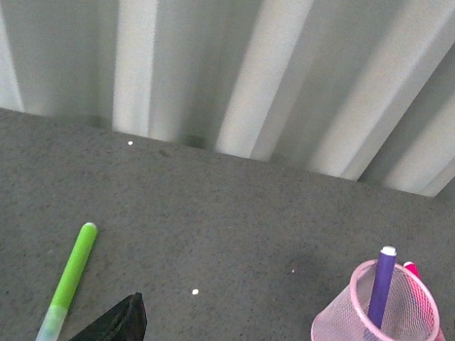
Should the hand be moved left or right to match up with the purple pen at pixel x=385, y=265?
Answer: Right
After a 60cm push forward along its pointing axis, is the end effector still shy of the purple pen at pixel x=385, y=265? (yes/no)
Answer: No
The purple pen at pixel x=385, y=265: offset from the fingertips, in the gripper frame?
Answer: Right by 10.6cm / down by 14.1cm / forward by 22.0cm
